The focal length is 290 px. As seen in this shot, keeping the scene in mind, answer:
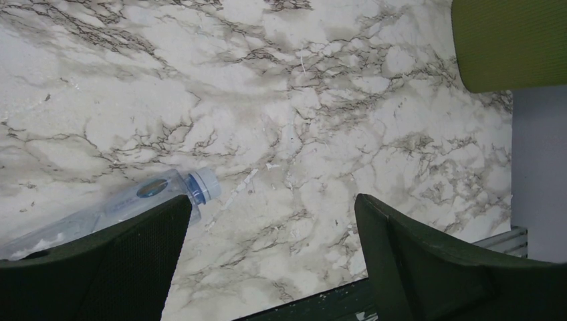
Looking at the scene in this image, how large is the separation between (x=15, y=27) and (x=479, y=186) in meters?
0.73

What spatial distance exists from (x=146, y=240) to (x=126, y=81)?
222 millimetres

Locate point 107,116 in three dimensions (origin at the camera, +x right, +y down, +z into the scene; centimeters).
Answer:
(-16.4, -4.4, 26.4)

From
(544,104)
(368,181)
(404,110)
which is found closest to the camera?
(368,181)

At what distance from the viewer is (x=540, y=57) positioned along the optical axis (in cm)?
43.3

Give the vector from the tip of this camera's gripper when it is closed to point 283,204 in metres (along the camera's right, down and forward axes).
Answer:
(0.004, 0.031, 0.211)

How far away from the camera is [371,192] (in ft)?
1.43

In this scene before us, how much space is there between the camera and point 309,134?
37.6 cm

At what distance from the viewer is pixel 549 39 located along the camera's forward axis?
0.41m

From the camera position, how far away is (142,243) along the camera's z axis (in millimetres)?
99

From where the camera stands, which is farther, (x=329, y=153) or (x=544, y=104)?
(x=544, y=104)

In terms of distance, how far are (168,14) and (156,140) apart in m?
0.13

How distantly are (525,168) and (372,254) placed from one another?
75.9 cm

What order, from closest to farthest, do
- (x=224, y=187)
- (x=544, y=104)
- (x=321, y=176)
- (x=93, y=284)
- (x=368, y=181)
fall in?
(x=93, y=284) → (x=224, y=187) → (x=321, y=176) → (x=368, y=181) → (x=544, y=104)

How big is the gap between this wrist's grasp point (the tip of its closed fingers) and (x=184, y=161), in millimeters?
180

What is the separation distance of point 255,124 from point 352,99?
0.16 m

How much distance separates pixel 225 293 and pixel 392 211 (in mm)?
271

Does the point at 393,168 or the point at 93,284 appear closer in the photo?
the point at 93,284

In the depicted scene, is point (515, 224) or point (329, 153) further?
point (515, 224)

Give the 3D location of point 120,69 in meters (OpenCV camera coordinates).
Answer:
(-0.155, -0.088, 0.267)

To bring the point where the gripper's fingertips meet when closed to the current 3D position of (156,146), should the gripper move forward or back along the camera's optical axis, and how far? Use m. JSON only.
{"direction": "forward", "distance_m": 0.136}

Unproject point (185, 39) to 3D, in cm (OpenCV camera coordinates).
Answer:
(-10.3, -12.8, 29.5)

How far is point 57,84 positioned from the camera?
0.24 metres

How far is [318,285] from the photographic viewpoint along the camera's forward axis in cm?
39.2

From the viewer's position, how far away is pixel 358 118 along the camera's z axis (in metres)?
0.42

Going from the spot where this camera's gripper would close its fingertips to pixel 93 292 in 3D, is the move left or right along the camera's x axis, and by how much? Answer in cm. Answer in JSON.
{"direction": "left", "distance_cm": 4.2}

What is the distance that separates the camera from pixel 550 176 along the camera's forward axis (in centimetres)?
64.1
